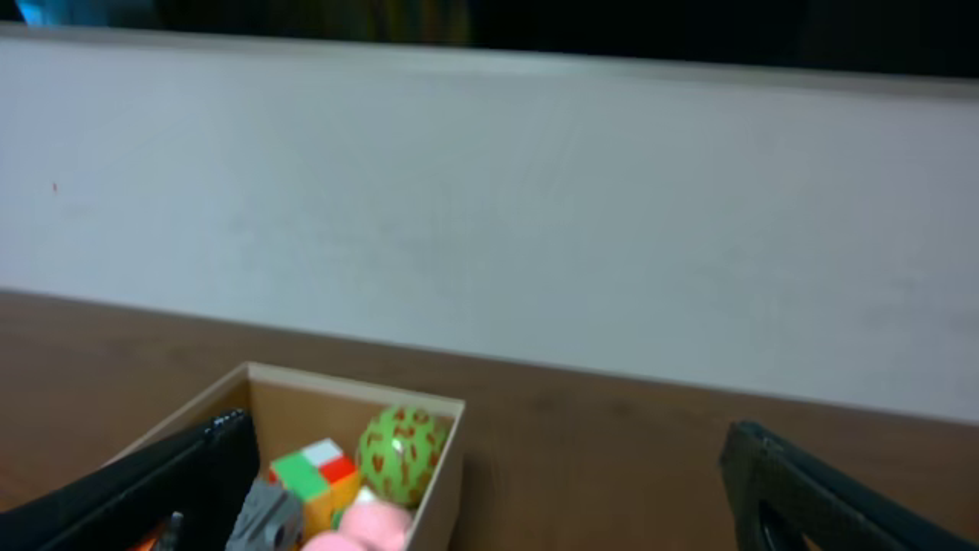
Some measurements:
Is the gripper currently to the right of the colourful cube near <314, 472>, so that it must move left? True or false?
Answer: True
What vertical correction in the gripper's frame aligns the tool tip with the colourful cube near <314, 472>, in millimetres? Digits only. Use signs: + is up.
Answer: -206
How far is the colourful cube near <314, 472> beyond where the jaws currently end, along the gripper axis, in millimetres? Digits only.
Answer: 191
